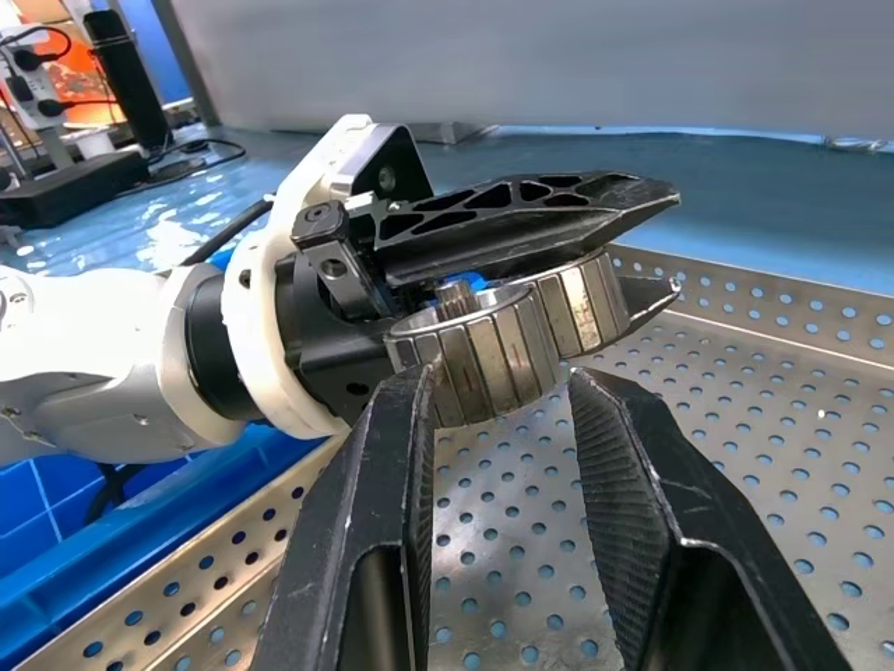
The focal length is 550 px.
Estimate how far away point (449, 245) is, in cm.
12.3
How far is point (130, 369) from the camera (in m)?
0.146
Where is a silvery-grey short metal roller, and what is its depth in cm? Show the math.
Position in the image: (489, 336)
Endpoints: (444, 285), (503, 412)
Size in pixels = √((503 − 444)² + (412 − 285)²) = 140 px
Real size ≈ 2.9 cm
Depth = focal length × real size / size in pixels = 550 × 2.9 / 140 = 11.4 cm
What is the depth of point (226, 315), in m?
0.137
